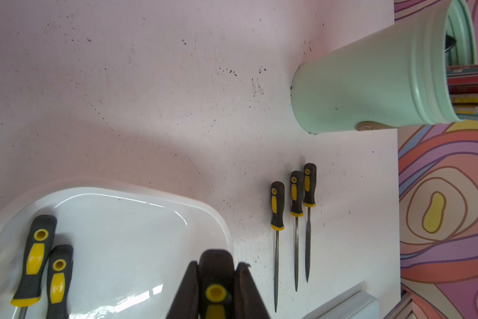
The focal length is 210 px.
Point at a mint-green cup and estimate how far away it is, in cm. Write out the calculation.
Location: (378, 84)
Edges: (370, 35), (409, 125)
Span in pixels = sqrt((409 - 370)^2 + (125 - 35)^2) = 98 px
Real span ≈ 10.0 cm
Distance = focal length * real span / span in pixels = 210 * 10.0 / 98 = 21.4 cm
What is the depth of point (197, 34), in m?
0.23
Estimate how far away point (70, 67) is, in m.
0.18
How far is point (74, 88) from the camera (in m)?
0.18
